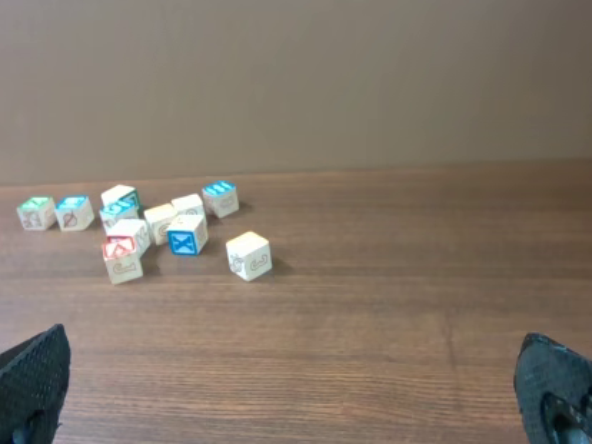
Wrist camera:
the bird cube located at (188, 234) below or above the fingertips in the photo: Above.
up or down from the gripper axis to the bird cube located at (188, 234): Down.
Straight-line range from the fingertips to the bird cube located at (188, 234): 378 millimeters.
